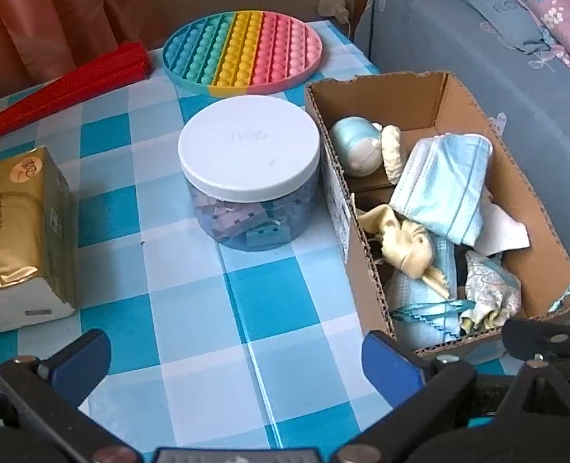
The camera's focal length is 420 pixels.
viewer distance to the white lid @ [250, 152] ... 10.9 in
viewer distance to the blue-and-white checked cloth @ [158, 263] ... 12.1 in
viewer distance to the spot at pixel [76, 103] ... 17.1 in
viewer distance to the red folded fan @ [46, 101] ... 16.5 in
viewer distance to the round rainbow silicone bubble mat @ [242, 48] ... 18.7 in
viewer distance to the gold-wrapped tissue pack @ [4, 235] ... 9.7 in
